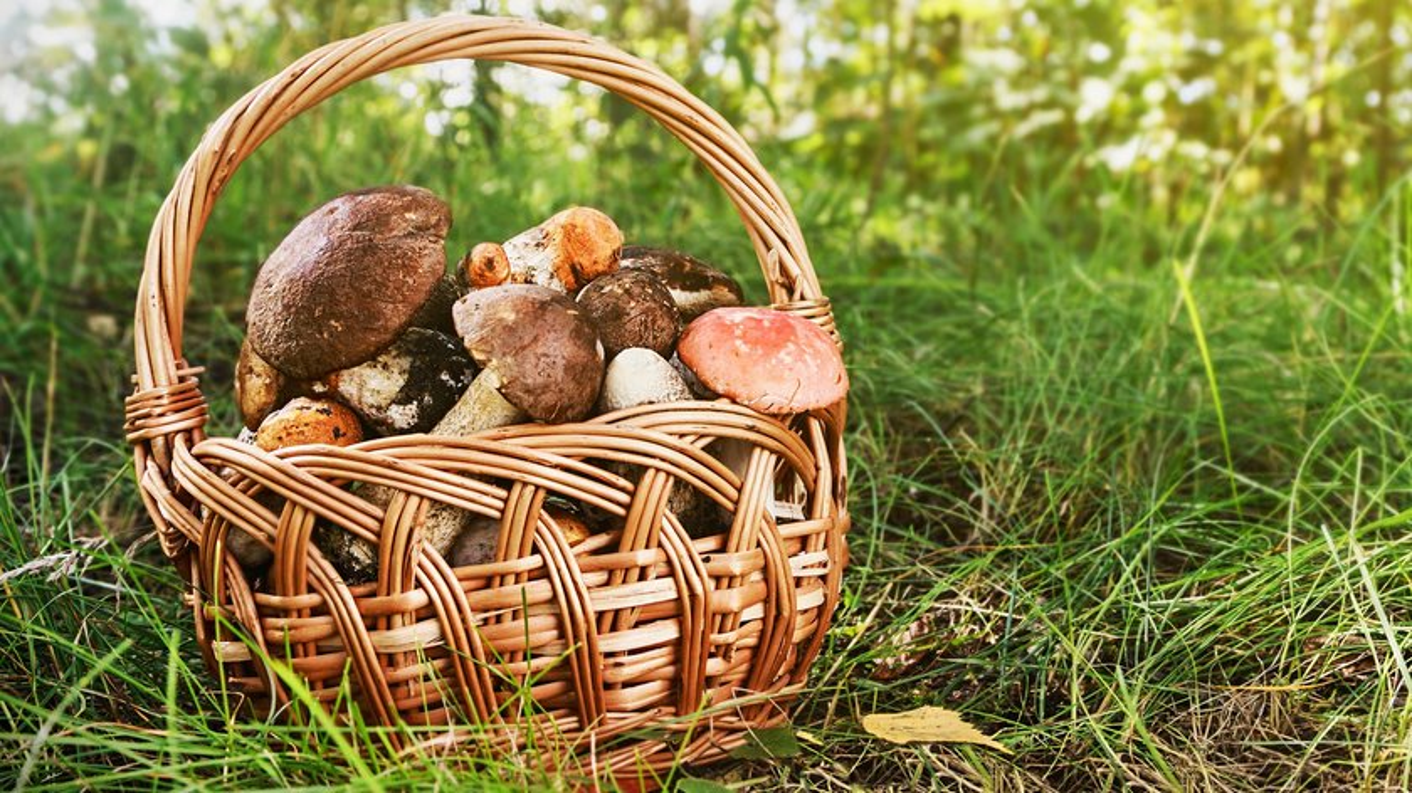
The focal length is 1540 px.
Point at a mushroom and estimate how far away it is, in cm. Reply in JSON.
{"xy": [763, 370], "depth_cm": 74.5}
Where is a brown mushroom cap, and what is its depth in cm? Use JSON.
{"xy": [348, 279], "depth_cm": 73.0}
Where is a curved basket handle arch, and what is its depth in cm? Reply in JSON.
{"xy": [374, 56], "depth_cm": 73.6}
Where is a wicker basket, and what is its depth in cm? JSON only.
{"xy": [545, 597], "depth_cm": 70.6}
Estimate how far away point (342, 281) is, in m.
0.730
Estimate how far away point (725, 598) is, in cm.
74.1
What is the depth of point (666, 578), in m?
0.730
